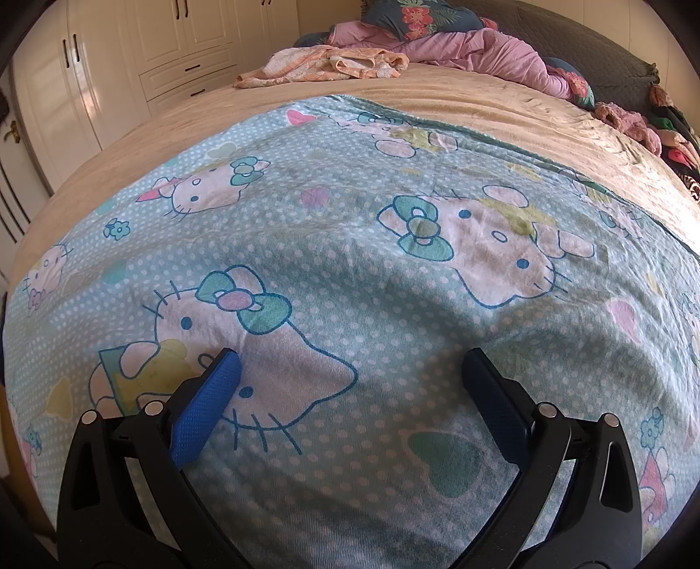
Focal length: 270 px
How far is the surface at (371, 239) located from the surface at (553, 233)? Report lengths in millimetres. Format: JSON

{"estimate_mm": 116}

How far is the surface at (559, 357) located from the surface at (216, 397)? Report lengths in millimetres. Format: JSON

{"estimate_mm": 134}

How far is the surface at (455, 208) located from the surface at (360, 71)? Report lengths in millimetres. Format: JSON

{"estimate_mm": 621}

